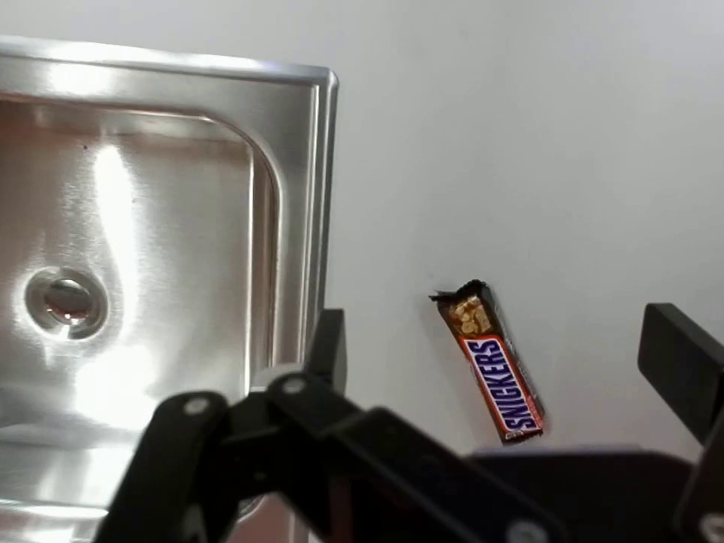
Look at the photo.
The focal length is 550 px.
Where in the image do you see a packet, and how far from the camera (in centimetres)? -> <494, 362>, 34.4cm
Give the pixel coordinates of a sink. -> <299, 227>
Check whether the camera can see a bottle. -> No
